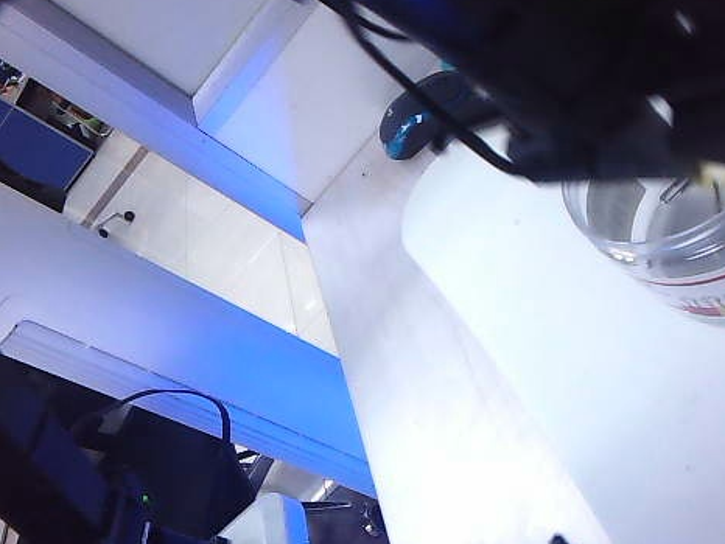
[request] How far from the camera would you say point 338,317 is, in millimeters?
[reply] Roughly 623 mm.
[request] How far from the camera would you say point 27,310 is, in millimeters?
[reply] Roughly 704 mm.
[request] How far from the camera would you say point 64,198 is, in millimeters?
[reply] Roughly 4866 mm.
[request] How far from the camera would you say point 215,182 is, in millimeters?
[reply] Roughly 731 mm.
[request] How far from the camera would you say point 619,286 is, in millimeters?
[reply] Roughly 331 mm.
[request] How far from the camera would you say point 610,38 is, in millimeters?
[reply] Roughly 198 mm.
